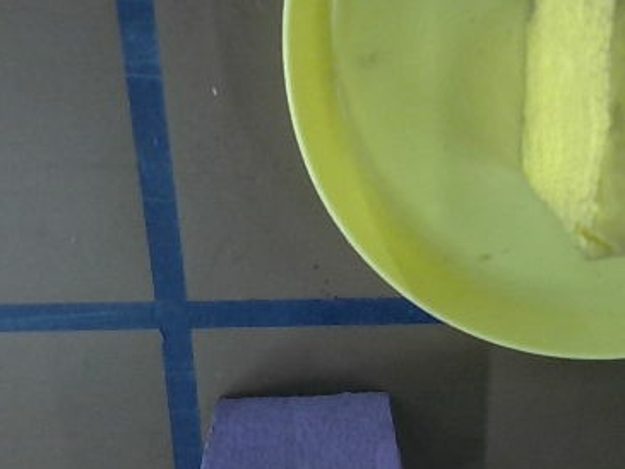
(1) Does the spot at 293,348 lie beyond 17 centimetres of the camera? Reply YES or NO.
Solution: YES
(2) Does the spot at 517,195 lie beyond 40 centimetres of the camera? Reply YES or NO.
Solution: NO
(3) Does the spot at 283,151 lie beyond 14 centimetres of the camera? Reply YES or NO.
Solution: YES
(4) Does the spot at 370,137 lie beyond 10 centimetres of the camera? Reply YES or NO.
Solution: YES
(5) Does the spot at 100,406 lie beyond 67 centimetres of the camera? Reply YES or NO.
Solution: NO
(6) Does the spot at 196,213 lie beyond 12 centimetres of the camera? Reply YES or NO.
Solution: YES
